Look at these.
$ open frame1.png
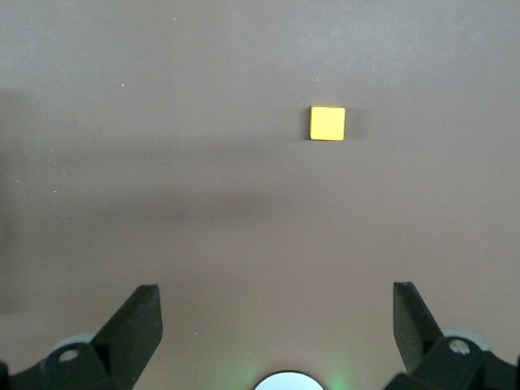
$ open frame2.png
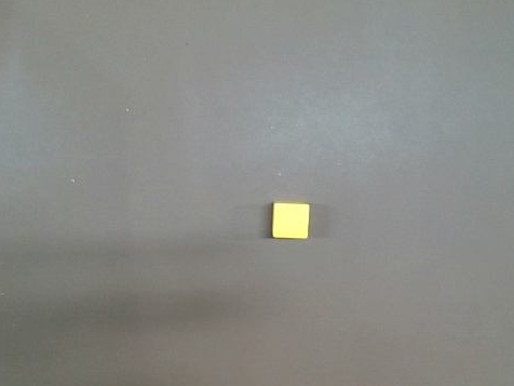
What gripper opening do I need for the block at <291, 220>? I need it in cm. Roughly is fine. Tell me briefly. Roughly 6 cm.
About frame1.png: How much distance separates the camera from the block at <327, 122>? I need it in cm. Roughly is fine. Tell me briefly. The block at <327, 122> sits about 62 cm away.
